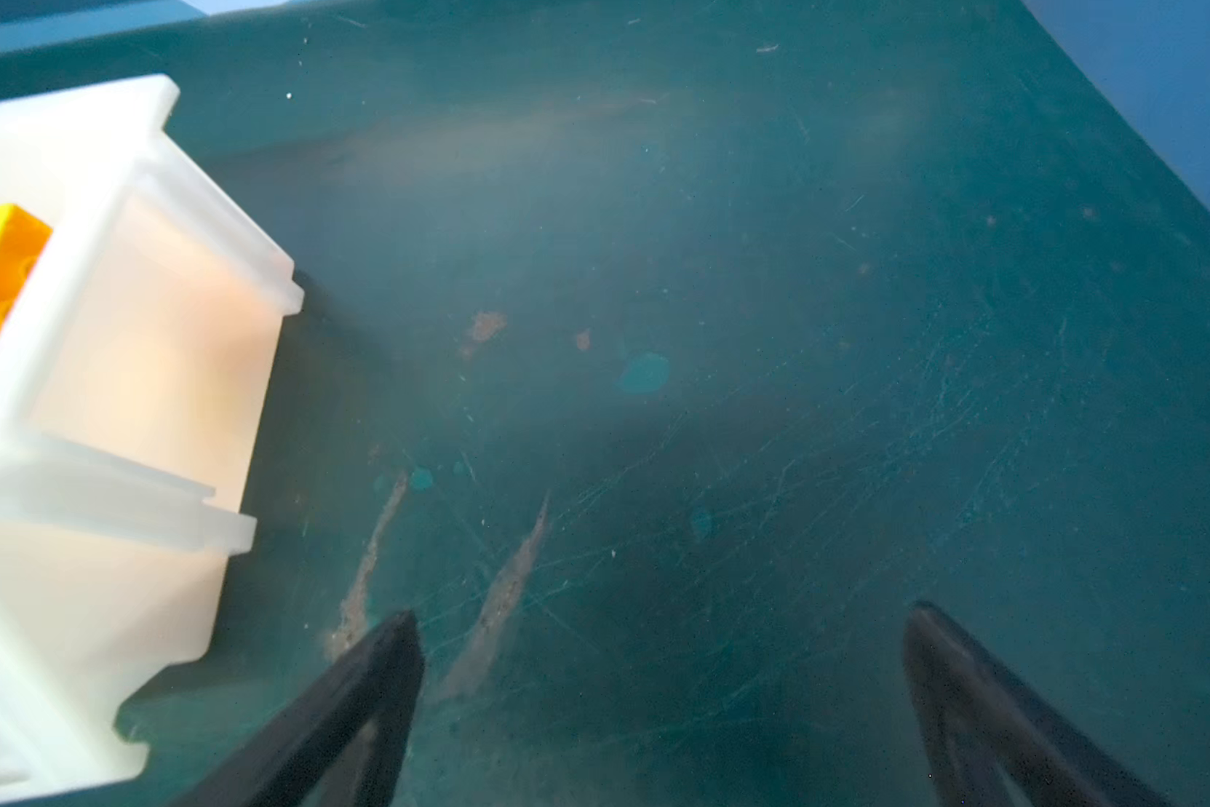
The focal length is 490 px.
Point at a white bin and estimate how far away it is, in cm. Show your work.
Pixel: (101, 442)
Opposite edges: (125, 80), (125, 778)
Apparent size = 778 - 80 = 698 px
Physical size: about 18.7 cm
Distance from the camera = focal length * physical size / apparent size = 490 * 18.7 / 698 = 13.1 cm
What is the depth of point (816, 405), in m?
0.17
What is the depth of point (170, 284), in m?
0.15
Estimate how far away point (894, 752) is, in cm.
12.9
